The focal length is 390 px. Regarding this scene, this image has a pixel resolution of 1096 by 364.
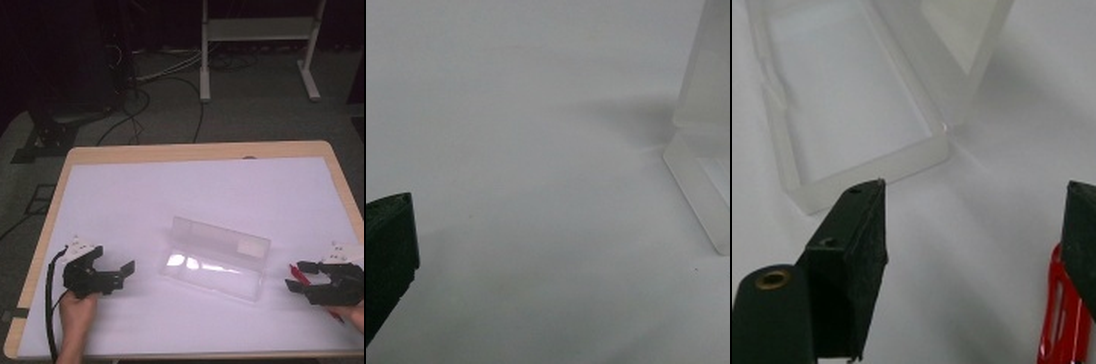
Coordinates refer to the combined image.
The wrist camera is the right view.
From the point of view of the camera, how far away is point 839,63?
22.9 centimetres

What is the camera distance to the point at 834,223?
80 millimetres

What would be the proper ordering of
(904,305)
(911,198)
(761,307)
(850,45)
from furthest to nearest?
(850,45), (911,198), (904,305), (761,307)

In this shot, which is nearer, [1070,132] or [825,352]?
[825,352]

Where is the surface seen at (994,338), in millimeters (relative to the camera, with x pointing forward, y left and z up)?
(132, -28, -54)

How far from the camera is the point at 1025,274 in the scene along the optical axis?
0.466 ft

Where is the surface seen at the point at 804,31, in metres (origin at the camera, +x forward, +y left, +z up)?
(0.253, 0.070, 0.097)

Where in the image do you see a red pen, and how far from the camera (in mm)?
[1062,322], 124 mm

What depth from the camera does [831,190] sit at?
0.548 feet

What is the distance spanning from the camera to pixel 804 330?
0.182ft

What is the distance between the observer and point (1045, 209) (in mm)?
155

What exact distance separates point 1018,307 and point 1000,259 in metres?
0.019

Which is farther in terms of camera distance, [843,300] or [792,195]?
[792,195]

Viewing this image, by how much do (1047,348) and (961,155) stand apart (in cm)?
8.8

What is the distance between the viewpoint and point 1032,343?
129 mm

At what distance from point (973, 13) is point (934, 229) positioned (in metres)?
0.084

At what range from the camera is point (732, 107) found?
0.222 m
